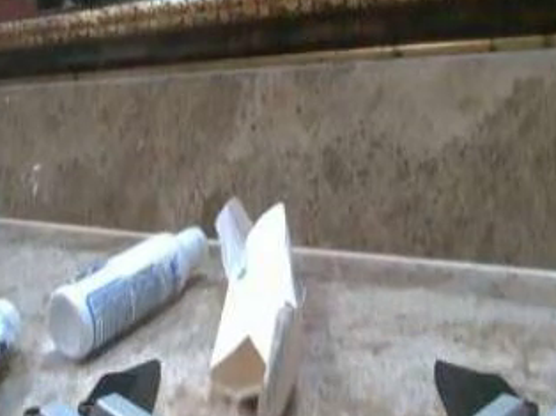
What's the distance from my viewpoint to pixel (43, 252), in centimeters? about 58.6 cm
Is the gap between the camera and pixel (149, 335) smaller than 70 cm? yes
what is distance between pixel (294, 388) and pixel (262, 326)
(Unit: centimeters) about 3.8 cm
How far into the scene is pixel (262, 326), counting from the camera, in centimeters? about 31.4 cm
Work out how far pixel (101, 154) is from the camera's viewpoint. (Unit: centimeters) about 60.7 cm
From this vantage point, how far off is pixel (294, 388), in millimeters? about 330 mm
